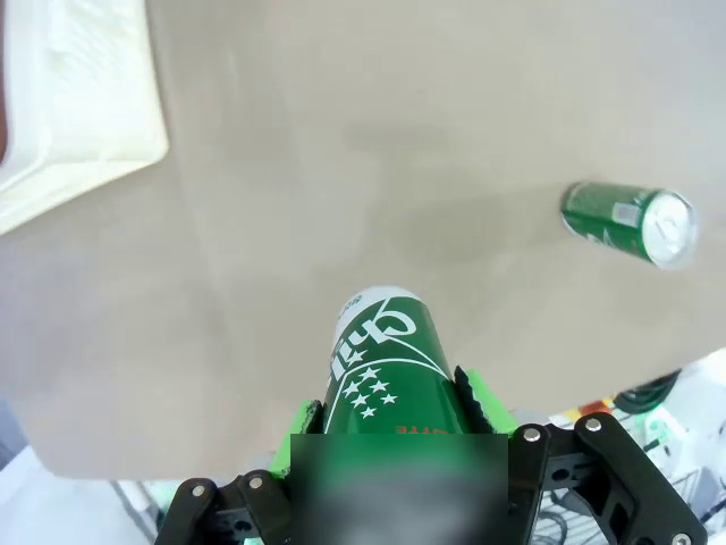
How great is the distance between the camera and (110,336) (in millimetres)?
380

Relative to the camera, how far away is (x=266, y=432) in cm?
40.7

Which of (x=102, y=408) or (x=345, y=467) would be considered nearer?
(x=345, y=467)

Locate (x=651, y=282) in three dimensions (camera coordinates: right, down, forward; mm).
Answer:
(310, 3, 368)

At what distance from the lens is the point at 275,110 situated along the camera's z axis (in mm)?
326

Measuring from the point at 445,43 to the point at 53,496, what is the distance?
1746 millimetres

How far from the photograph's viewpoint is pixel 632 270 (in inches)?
14.36

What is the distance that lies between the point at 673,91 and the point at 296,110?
38.8 centimetres

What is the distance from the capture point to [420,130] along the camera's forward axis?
33.1 centimetres

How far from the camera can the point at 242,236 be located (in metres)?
0.35

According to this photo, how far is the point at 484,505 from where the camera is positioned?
0.08m

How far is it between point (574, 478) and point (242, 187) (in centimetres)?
32.9

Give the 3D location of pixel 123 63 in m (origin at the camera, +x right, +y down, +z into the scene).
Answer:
(-0.228, -0.205, 0.305)

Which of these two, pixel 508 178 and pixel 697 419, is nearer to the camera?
pixel 508 178

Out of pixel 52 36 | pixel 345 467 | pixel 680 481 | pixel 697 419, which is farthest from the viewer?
pixel 680 481

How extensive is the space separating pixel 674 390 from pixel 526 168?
49.4cm

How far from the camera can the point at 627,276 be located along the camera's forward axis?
0.37 meters

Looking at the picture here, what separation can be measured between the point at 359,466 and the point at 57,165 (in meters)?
0.43

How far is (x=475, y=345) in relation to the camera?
1.257ft

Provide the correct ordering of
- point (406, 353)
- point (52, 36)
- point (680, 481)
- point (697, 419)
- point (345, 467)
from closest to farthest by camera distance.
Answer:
point (345, 467)
point (406, 353)
point (52, 36)
point (697, 419)
point (680, 481)

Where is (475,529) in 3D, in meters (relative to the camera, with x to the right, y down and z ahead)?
(0.024, 0.054, 0.075)

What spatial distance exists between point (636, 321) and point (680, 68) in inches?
11.27

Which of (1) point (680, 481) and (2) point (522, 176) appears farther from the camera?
(1) point (680, 481)
